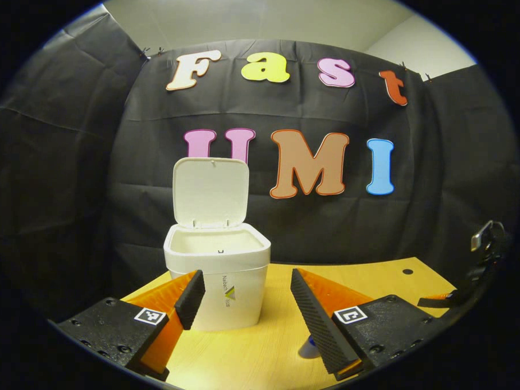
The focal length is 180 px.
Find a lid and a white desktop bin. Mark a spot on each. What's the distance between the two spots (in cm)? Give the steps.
Lid: pixel (210, 178), depth ≈ 43.1 cm
White desktop bin: pixel (215, 244), depth ≈ 44.9 cm
Difference in the image plane ≈ 19.6 cm
Depth difference = 44.9 - 43.1 = 1.8 cm
Straight-line distance = √(difference in the image plane² + depth difference²) = √(19.6² + 1.8²) = 19.7 cm
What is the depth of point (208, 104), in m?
0.72
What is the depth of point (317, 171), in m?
0.67
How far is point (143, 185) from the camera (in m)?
0.75
